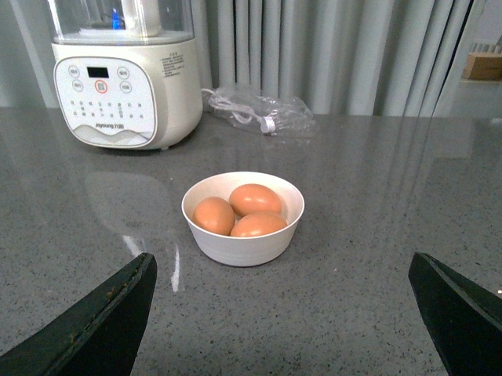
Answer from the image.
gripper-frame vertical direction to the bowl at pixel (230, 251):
down
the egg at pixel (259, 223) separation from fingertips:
178 mm
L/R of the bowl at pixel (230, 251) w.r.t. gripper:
left
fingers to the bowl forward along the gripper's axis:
131 mm
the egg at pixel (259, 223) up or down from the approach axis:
down
